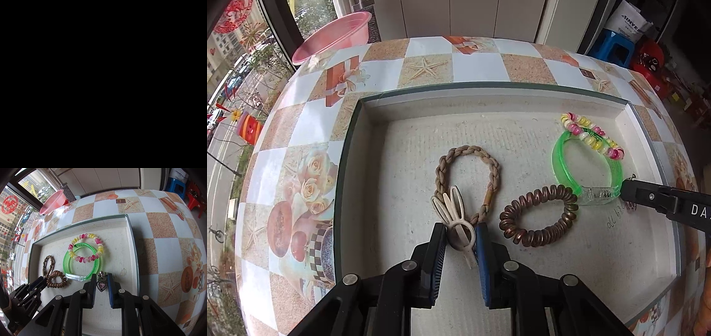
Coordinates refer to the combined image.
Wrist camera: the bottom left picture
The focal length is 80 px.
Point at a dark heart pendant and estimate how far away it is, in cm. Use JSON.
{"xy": [102, 285], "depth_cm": 12.3}
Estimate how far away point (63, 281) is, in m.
0.141
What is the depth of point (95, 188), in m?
0.908
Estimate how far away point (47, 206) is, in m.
0.716
